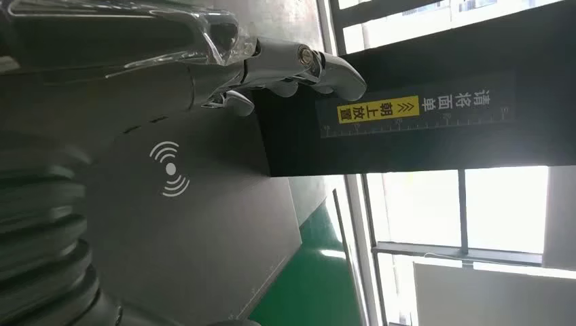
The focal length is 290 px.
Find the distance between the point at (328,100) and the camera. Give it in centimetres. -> 33.0 centimetres
